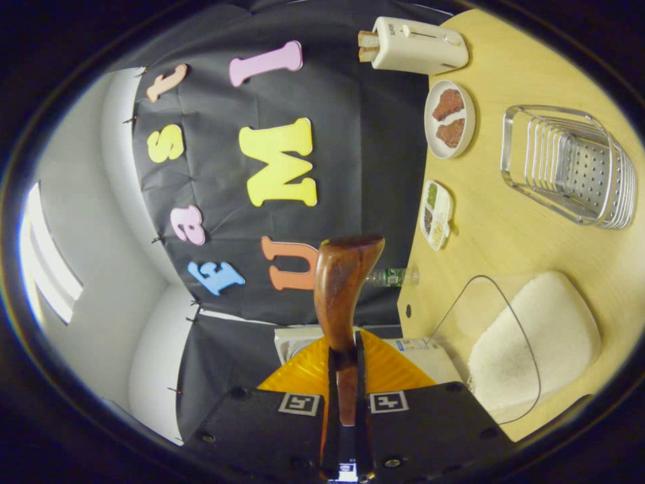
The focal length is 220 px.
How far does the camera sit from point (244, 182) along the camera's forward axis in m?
0.820

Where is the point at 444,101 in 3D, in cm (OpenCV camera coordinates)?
(24.5, -34.3, 30.3)

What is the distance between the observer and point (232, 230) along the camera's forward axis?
965mm

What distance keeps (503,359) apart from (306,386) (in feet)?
0.957

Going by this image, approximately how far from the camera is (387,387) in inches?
2.73

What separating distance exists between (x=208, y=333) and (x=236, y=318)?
31.6 cm

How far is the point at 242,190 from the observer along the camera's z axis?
0.844 m

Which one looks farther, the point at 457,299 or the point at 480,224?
the point at 457,299

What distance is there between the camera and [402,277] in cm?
63.3

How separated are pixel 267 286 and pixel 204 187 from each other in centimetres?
64.4

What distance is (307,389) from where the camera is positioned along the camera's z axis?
0.240ft

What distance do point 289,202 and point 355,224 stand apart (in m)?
0.274

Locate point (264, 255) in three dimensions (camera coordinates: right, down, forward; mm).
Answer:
(-278, 73, 1000)

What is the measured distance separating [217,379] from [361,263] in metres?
1.650

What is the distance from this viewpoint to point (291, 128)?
2.052 feet

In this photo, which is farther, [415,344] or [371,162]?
[371,162]

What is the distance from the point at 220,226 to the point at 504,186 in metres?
1.063

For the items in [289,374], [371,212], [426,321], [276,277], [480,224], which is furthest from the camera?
[276,277]

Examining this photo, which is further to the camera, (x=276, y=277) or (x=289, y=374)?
(x=276, y=277)

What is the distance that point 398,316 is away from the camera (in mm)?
963

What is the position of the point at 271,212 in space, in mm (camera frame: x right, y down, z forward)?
(-215, -137, 874)

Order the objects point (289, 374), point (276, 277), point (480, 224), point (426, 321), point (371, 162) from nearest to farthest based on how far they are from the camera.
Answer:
point (289, 374)
point (480, 224)
point (426, 321)
point (371, 162)
point (276, 277)

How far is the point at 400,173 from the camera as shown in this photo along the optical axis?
2.113ft
